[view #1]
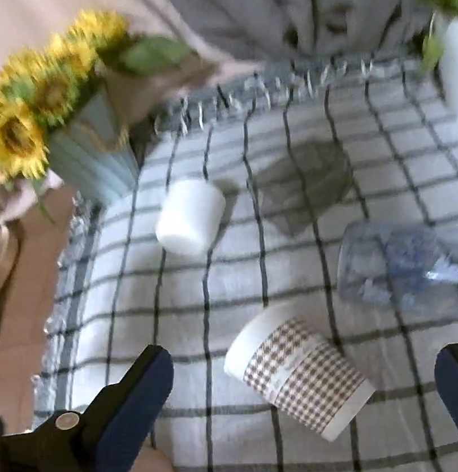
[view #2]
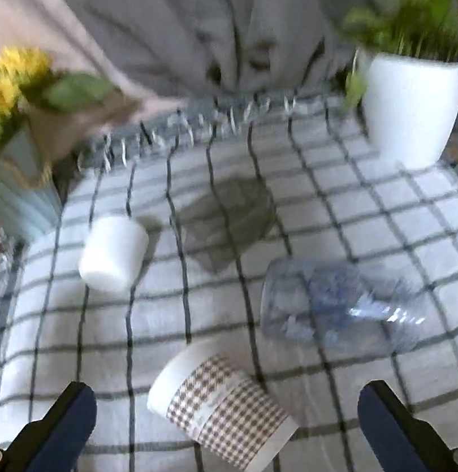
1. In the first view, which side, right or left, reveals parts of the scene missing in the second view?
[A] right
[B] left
[B]
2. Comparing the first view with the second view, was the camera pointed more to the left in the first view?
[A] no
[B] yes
[B]
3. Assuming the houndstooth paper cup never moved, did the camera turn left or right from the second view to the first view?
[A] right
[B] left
[B]
